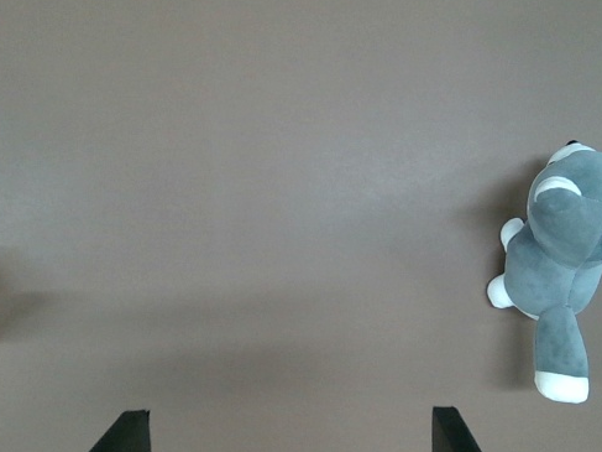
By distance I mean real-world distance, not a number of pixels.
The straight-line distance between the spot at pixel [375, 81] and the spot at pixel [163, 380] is 18 inches.
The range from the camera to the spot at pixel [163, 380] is 24 inches.
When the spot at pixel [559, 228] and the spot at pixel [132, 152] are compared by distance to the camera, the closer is the spot at pixel [559, 228].
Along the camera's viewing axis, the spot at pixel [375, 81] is 23 inches out.
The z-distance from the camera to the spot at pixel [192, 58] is 24 inches.
